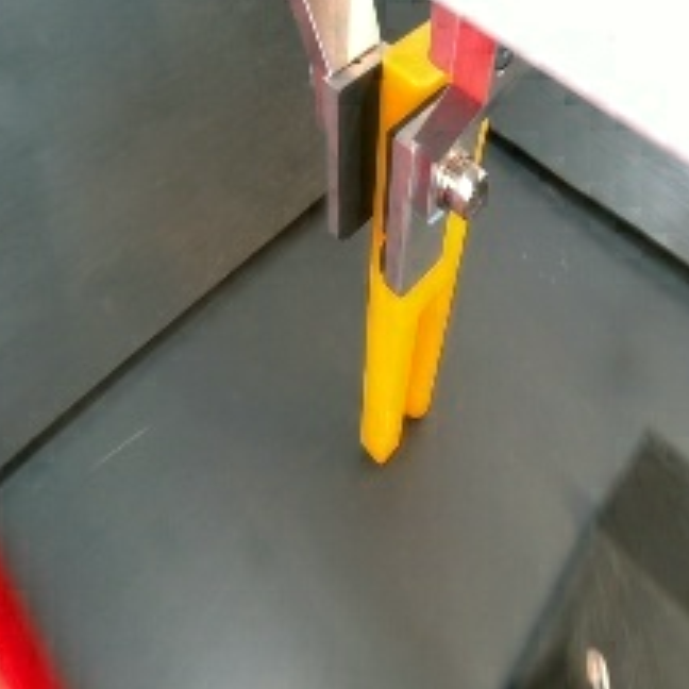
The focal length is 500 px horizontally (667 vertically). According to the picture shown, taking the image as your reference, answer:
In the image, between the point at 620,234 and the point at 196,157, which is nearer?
the point at 196,157

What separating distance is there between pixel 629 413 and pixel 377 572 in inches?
5.79

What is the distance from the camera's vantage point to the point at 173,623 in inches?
8.26

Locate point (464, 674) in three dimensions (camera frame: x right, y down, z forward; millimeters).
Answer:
(48, 100, 201)

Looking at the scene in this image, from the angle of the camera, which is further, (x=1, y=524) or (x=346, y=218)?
(x=1, y=524)

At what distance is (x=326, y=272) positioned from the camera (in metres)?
0.299

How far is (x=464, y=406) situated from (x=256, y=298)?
0.409 feet

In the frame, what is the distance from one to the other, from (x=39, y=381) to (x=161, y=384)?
55 millimetres

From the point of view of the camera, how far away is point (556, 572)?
22.0 centimetres

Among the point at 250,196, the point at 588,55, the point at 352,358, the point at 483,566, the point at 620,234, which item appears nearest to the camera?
the point at 588,55

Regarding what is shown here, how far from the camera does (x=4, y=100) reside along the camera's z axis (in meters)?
0.227

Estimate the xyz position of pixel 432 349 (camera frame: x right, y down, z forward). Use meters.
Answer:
(0.040, 0.002, 0.229)

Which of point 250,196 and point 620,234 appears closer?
point 250,196

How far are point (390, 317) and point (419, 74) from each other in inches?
2.85

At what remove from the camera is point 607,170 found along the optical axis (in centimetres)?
31.1

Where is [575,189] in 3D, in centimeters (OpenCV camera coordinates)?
(15.1, -7.6, 32.3)

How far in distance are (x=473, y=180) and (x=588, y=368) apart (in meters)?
0.198

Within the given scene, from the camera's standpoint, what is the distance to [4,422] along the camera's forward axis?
23.2 cm

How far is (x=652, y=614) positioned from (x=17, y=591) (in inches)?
10.58

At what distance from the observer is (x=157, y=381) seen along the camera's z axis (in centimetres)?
26.4

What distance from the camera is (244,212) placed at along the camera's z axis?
0.291 m

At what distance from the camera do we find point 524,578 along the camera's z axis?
0.718ft

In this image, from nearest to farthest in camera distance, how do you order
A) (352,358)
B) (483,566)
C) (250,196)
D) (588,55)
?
(588,55), (483,566), (352,358), (250,196)
